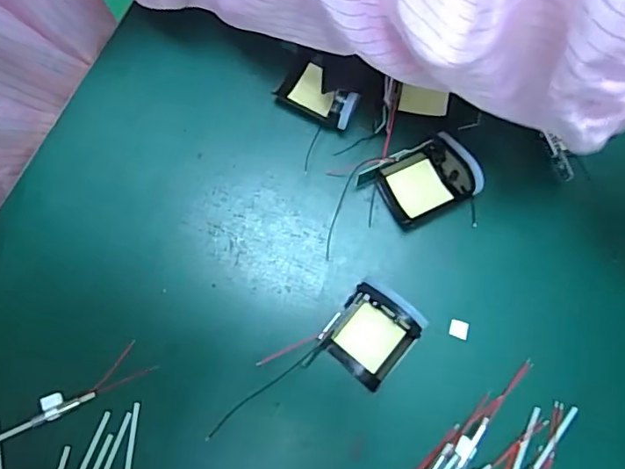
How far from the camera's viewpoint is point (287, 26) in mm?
235

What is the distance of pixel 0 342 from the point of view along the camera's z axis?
26.3cm

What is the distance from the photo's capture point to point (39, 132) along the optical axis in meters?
0.28

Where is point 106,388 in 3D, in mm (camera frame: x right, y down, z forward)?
(-98, 73, 255)

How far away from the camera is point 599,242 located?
27.4 centimetres

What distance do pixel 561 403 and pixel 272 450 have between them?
139 mm

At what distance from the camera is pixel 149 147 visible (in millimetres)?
282

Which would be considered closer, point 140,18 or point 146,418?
point 146,418

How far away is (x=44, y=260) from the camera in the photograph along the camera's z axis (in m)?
0.27

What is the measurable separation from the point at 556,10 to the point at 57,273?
9.77 inches

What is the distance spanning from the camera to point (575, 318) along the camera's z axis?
0.27 meters

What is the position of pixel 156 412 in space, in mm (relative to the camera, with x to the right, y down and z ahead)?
(-74, 84, 255)

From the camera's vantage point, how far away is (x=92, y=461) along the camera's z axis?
250mm

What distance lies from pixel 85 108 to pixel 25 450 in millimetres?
171

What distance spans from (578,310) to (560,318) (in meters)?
0.01

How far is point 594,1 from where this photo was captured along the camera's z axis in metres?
0.15

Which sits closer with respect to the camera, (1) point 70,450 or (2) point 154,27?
(1) point 70,450

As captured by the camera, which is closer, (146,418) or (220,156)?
(146,418)

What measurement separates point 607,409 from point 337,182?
169mm

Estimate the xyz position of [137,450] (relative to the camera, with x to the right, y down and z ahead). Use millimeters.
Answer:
(-82, 100, 251)

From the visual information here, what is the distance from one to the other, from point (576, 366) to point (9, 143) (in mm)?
303
